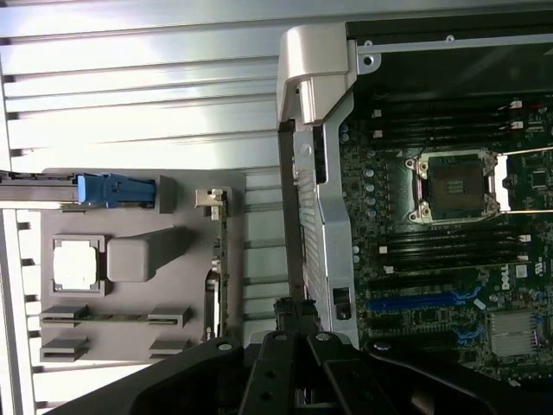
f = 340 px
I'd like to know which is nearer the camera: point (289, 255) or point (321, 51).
point (321, 51)
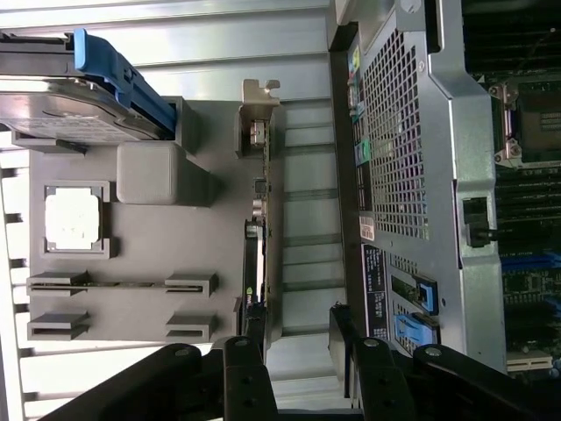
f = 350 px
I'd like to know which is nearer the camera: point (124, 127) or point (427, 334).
point (427, 334)
